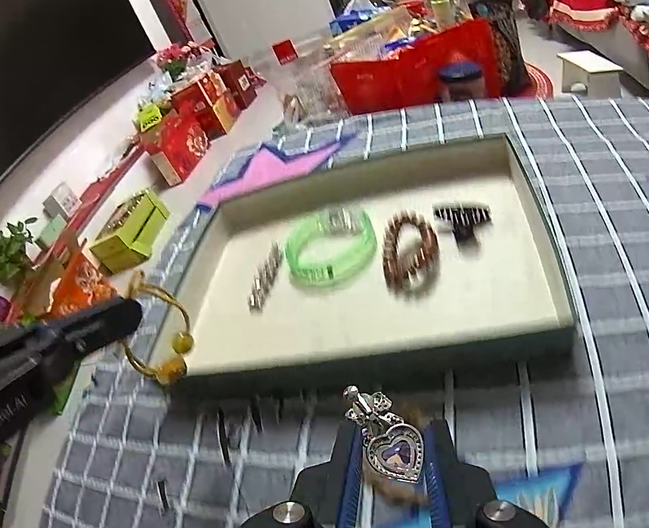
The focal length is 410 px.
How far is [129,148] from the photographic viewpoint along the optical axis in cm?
215.7

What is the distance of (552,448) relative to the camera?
16.6cm

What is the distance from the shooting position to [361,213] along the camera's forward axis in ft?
1.16

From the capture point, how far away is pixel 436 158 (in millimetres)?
348

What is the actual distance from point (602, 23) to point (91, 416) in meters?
2.03

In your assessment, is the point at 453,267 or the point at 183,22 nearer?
the point at 453,267

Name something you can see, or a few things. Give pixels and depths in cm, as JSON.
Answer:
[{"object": "tray", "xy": [541, 223], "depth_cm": 24.3}, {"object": "silver heart pendant", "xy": [398, 450], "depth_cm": 11.9}]

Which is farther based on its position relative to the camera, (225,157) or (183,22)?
(183,22)

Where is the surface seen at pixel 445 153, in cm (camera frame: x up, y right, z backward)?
(10.1, 10.3, -34.4)

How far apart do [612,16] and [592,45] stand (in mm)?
415

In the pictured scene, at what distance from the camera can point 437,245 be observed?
11.13 inches

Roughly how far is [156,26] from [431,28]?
276.5cm

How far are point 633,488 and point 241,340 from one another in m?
0.28

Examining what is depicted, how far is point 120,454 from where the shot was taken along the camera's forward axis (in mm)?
277

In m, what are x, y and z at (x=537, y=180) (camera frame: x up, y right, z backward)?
(0.078, 0.179, -0.316)

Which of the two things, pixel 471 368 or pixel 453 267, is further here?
pixel 453 267

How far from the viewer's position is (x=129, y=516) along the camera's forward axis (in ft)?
0.76

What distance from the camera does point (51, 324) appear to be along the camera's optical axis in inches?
6.50
